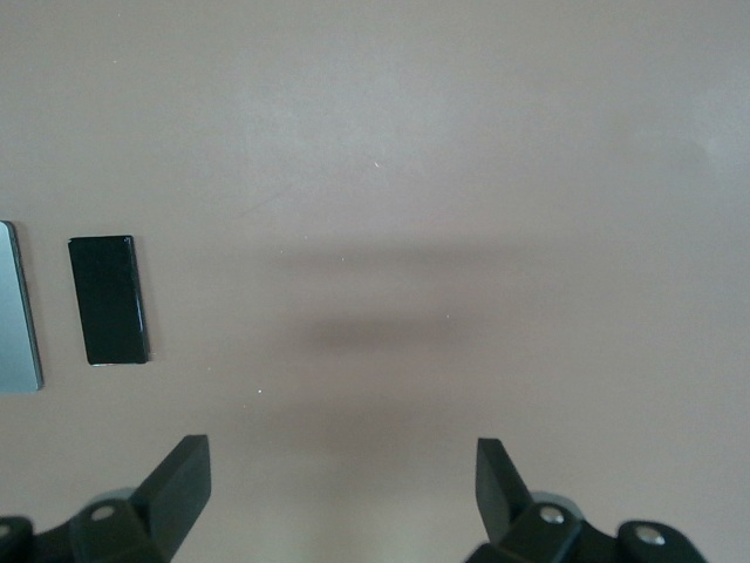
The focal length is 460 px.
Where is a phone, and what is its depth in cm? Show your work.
Location: (102, 260)
Opposite edges: (100, 238), (117, 363)
Size in the image = √((117 - 100)² + (363 - 238)²) = 126 px
Actual size ≈ 15.6 cm
Depth = focal length · actual size / size in the image = 460 · 15.6 / 126 = 57.0 cm
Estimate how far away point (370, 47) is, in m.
0.499
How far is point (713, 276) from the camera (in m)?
0.567
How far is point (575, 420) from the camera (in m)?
0.602
